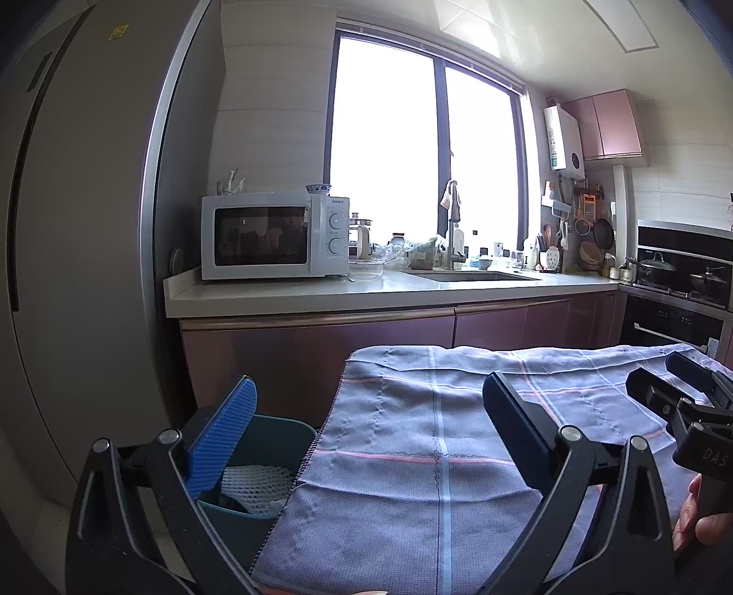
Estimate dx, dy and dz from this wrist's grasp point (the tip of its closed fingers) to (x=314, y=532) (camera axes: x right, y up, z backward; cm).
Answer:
(-4.1, -14.2, -2.2)

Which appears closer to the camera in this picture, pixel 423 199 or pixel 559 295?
pixel 559 295

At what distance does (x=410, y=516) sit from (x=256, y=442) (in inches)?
11.68

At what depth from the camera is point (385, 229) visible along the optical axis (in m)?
1.41

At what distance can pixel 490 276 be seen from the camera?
4.496 ft

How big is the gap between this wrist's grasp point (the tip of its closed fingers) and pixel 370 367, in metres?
0.30

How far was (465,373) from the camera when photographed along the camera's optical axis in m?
0.41

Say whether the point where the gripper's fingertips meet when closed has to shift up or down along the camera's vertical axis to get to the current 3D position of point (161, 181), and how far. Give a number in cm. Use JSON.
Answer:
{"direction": "up", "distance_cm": 29.4}

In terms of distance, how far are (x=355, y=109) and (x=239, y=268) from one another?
1.06m

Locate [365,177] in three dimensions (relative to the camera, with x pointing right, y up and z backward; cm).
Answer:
(-1.8, 58.9, -132.6)

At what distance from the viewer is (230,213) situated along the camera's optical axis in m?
0.71

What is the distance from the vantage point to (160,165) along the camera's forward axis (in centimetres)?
45.0

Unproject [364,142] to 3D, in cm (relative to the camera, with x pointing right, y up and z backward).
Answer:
(-2.1, 78.0, -129.3)

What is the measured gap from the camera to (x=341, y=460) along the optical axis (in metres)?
0.24

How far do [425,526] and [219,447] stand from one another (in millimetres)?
182

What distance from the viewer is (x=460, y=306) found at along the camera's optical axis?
2.599ft

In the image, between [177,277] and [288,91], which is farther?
[288,91]

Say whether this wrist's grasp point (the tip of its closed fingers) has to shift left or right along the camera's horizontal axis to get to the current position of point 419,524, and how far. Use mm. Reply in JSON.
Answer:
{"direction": "right", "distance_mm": 40}

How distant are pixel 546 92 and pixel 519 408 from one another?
2614mm

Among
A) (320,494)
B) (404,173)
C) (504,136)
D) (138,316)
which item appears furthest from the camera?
(504,136)

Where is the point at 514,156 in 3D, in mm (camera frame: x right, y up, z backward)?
(1058, 1008, -1676)

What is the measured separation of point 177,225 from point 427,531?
2.702 feet

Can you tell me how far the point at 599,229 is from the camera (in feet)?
5.44

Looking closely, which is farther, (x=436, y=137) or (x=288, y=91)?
(x=436, y=137)

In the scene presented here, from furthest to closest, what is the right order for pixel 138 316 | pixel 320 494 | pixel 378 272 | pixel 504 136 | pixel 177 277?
pixel 504 136, pixel 378 272, pixel 177 277, pixel 138 316, pixel 320 494

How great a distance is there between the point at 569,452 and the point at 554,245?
204.7 cm

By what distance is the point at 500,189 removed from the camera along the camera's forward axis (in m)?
1.67
